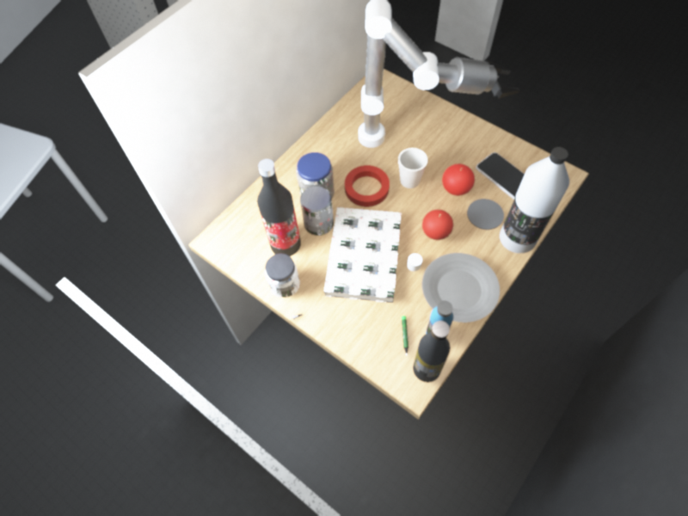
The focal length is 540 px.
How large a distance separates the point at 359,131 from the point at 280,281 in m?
0.50

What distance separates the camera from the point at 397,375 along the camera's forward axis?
113.8 centimetres

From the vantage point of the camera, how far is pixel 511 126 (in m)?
2.39

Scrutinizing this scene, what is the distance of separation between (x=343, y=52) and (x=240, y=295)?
0.79 metres

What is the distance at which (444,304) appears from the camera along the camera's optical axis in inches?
41.73

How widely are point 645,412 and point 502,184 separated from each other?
0.61 meters

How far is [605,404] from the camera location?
1.33 metres

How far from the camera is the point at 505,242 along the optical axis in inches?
49.95

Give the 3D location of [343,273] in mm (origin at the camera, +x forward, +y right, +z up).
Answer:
(1230, -1, -36)

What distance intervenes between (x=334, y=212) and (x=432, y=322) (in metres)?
0.40

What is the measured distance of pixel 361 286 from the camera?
1.21 metres

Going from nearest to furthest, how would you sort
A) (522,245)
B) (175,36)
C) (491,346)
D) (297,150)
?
(175,36), (522,245), (297,150), (491,346)

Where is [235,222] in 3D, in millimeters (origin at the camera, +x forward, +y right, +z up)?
(1338, -271, 89)

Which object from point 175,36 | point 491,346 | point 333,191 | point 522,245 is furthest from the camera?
point 491,346

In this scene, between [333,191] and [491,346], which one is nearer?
[333,191]

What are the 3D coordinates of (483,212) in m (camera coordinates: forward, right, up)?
(1.325, 0.345, 0.112)

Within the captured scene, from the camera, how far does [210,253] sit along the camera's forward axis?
1.30 metres

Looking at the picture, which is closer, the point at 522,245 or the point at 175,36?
the point at 175,36

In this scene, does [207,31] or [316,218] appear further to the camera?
[316,218]

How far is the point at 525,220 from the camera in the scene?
1160 mm

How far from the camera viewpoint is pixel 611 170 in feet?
7.39

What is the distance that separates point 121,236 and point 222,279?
832 mm

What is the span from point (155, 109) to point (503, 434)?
143.5 cm
